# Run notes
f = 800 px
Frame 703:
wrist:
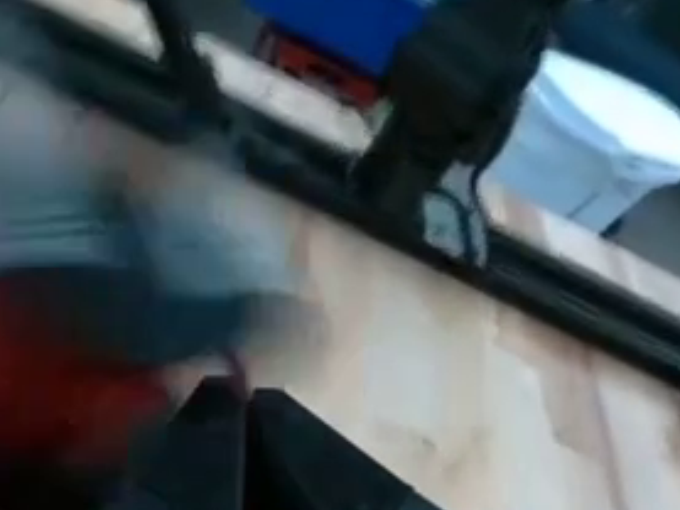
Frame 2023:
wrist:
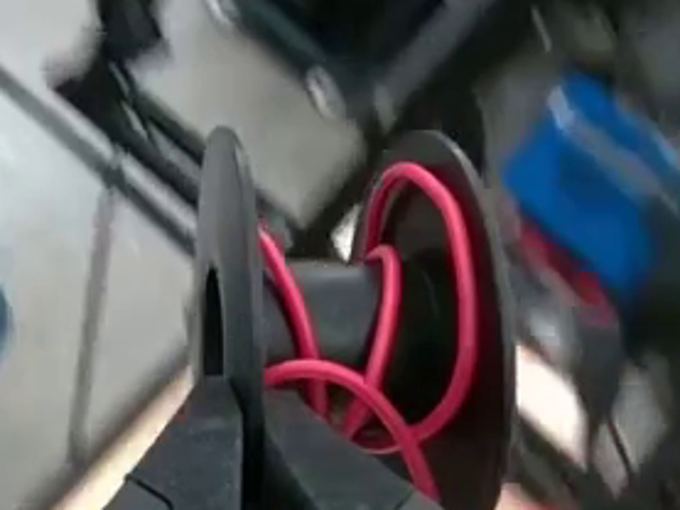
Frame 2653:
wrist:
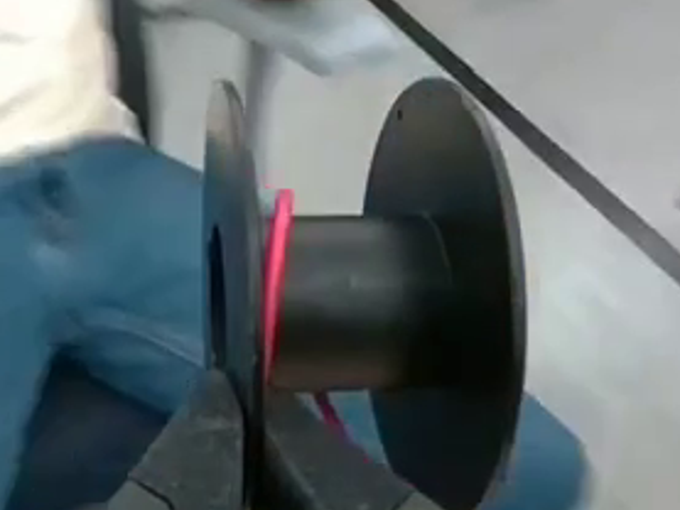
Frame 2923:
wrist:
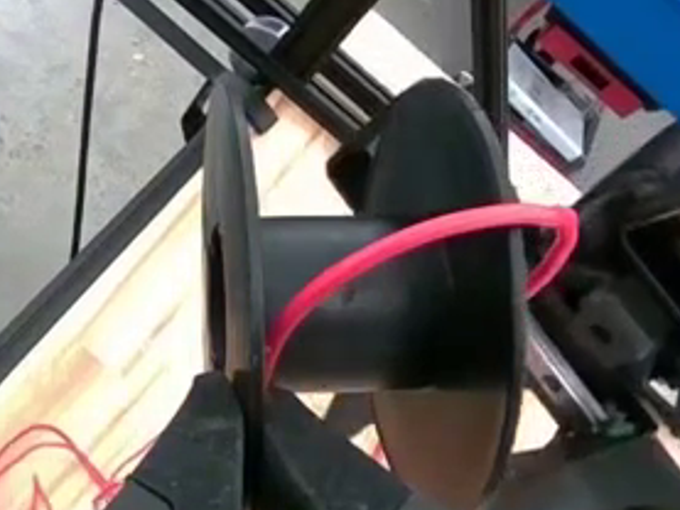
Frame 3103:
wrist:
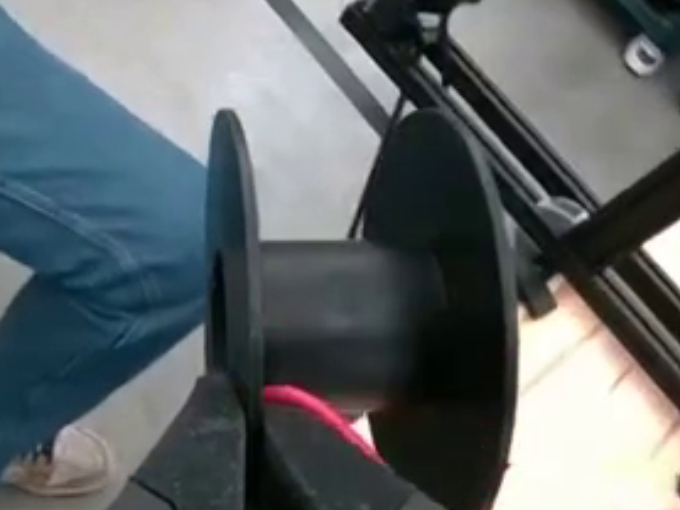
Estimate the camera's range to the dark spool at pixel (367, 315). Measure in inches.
5.1 in
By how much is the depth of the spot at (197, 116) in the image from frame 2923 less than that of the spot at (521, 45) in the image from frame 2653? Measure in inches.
65.2 in
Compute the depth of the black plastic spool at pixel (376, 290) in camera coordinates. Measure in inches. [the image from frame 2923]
5.4 in
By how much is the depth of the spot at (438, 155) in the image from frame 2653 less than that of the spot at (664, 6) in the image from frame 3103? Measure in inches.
90.6 in
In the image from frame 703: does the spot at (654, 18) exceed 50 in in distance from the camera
Yes
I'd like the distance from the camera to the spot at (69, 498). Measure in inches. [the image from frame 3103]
42.2 in
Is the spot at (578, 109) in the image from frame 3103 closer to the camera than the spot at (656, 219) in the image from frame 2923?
No
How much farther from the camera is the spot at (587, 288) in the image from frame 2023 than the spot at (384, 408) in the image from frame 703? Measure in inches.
65.8 in
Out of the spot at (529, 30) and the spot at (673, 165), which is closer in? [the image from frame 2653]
The spot at (673, 165)
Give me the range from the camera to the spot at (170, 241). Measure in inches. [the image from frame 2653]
27.3 in
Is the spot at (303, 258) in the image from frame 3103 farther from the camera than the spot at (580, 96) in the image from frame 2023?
No
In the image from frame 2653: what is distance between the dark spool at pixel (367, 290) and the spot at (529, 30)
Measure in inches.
93.5 in
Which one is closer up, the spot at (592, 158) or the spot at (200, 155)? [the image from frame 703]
The spot at (200, 155)
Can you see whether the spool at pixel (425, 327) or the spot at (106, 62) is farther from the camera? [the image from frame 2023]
The spot at (106, 62)
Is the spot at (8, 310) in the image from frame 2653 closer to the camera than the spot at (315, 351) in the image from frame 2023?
No
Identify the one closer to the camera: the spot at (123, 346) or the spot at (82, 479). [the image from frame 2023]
The spot at (82, 479)
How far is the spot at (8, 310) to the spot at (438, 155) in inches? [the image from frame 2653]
21.3 in
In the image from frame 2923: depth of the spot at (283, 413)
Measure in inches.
3.7 in
